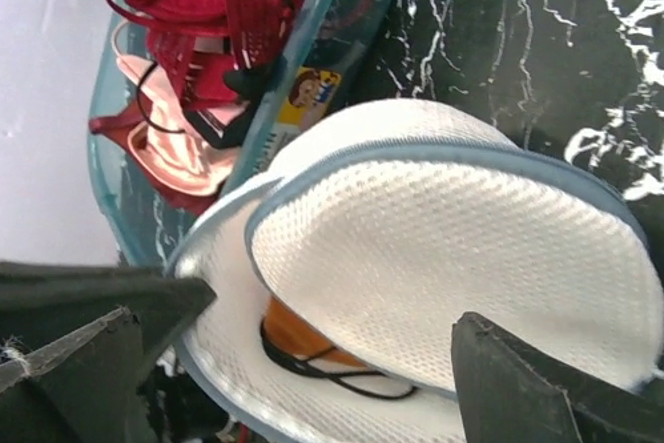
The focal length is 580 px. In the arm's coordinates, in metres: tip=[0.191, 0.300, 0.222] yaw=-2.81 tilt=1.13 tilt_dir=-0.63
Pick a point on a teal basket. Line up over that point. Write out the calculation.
Teal basket: pixel (347, 3)
Spot straight below the gripper: (477, 300)
Error right in the picture ≈ -0.147 m
Error up in the picture ≈ 0.167 m
Picture right, in the arm's axes = (cos(yaw), sin(yaw)) = (cos(-2.81), sin(-2.81)) = (-0.946, -0.326)
Picture up, in the arm's axes = (-sin(yaw), cos(yaw)) = (0.326, -0.946)
Move = error right · picture right + error up · picture up = -0.147 · (-0.946, -0.326) + 0.167 · (0.326, -0.946) = (0.194, -0.110) m
New position = tip + move = (0.191, 0.300) + (0.194, -0.110) = (0.385, 0.190) m
Length of the move = √(0.194² + (-0.110)²) = 0.223 m
Lined up before moving (within 0.02 m)? 0.223 ≥ 0.02, so no
